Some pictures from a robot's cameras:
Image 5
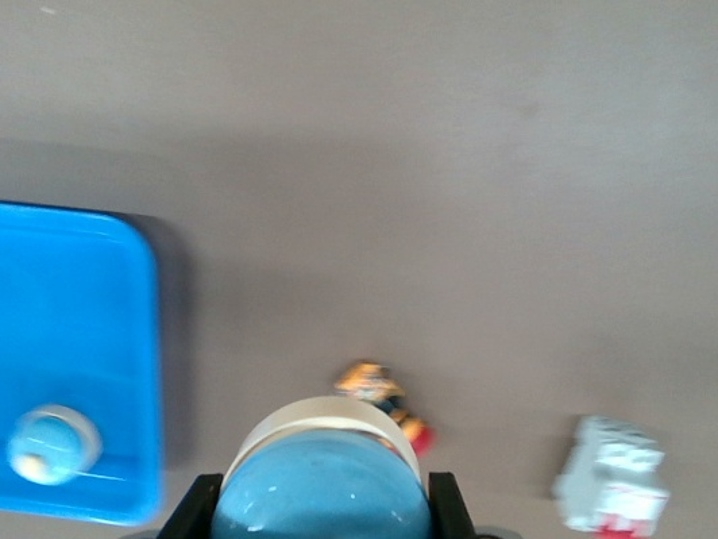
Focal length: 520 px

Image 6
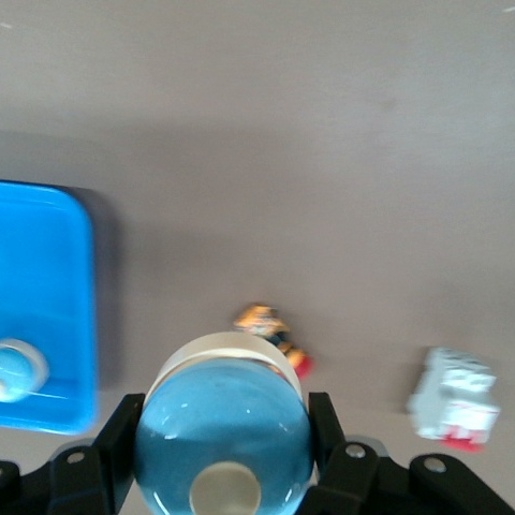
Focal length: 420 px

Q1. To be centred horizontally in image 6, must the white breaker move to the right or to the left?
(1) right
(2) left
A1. 2

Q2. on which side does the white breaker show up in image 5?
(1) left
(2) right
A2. 2

